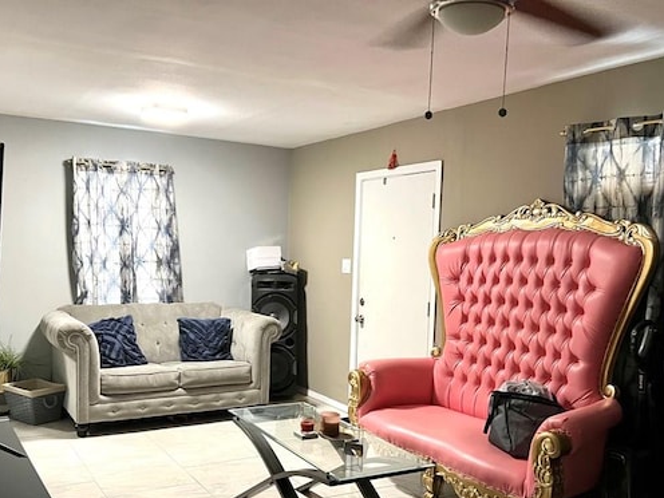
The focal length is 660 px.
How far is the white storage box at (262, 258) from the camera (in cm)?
611.3
